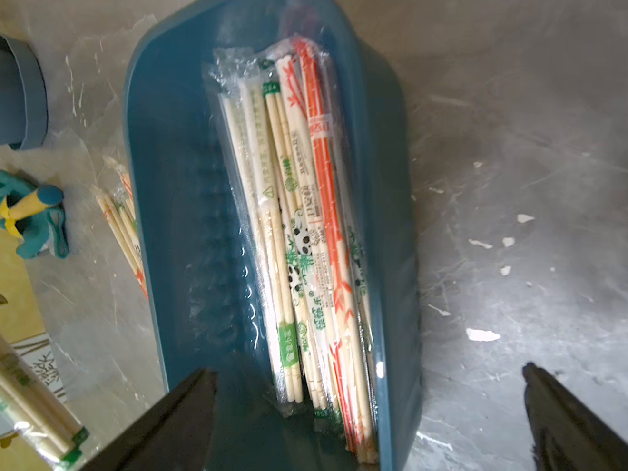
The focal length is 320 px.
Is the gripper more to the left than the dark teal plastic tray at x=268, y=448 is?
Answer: no
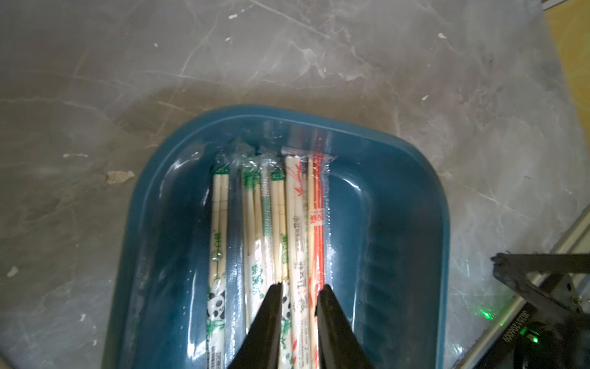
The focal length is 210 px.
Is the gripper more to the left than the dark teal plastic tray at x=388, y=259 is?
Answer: yes
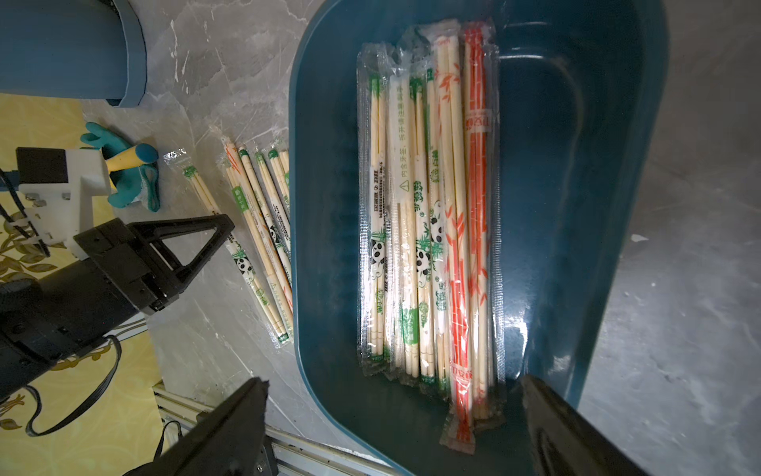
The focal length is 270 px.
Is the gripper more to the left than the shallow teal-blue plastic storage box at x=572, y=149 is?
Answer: yes
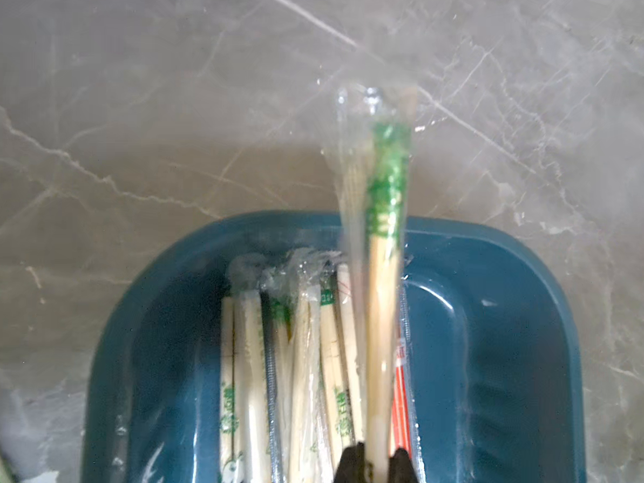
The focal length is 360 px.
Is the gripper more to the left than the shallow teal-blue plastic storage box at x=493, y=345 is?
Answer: yes
